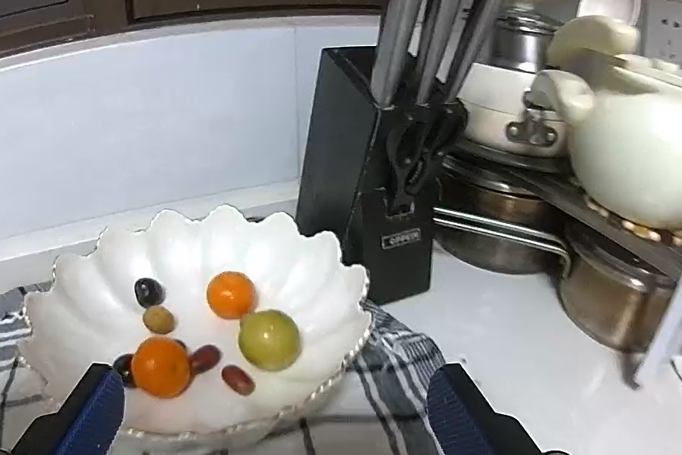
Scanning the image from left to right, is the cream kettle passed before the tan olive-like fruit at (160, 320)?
no

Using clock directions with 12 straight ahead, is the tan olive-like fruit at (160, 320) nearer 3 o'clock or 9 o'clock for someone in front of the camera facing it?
3 o'clock

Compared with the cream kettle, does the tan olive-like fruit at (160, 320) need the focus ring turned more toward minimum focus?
no

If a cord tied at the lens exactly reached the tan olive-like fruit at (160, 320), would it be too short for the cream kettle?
no

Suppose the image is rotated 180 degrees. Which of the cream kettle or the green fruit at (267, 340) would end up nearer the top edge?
the green fruit

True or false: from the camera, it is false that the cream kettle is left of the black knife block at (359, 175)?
true

